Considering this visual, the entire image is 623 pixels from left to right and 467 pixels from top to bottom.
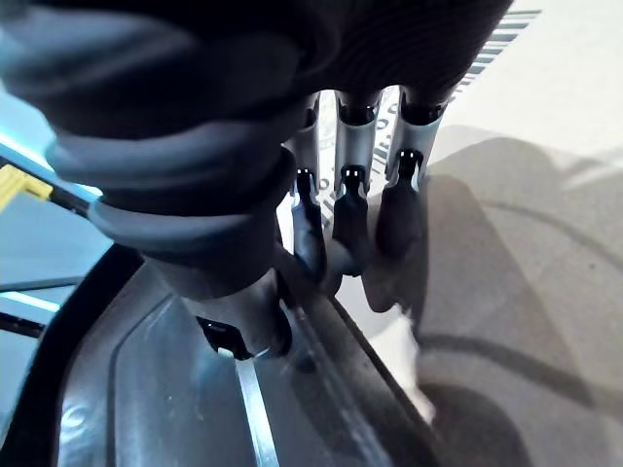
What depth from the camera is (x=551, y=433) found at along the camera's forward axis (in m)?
0.078

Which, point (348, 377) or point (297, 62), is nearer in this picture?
point (297, 62)

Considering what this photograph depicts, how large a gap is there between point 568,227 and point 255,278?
9.8 centimetres

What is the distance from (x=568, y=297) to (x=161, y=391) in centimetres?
14.9

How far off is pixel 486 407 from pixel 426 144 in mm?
96

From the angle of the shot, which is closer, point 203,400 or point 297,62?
point 297,62

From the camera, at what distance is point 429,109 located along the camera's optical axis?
0.106 meters

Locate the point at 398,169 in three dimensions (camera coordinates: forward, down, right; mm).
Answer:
(131, -33, 41)

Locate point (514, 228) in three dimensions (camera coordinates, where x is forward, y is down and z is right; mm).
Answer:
(104, -5, 73)

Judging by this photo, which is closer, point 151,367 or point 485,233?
point 485,233

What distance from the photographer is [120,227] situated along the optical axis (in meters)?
0.062

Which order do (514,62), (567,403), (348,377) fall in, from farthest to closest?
(514,62) > (348,377) > (567,403)

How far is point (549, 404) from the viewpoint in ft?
0.266

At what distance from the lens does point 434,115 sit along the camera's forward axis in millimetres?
109

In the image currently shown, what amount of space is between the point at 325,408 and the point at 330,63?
10.4 centimetres

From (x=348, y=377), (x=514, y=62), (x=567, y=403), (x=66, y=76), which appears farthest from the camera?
(x=514, y=62)

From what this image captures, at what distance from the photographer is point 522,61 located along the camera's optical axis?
128 mm

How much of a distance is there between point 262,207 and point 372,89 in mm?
41

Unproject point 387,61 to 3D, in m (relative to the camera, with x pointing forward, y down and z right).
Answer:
(0.061, -0.037, 0.017)

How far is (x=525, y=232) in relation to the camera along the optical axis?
0.101 m

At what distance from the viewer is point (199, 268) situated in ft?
0.224

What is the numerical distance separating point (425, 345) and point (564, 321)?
40 mm

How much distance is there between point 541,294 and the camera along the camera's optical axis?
0.092 metres
